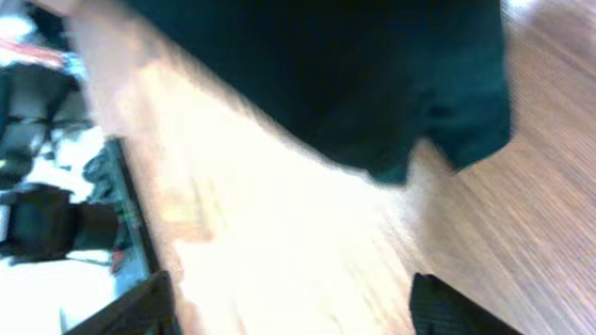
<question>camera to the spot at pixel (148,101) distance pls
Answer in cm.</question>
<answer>52 centimeters</answer>
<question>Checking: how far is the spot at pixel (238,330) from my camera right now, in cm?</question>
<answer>37 centimeters</answer>
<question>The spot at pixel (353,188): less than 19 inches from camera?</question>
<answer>yes</answer>
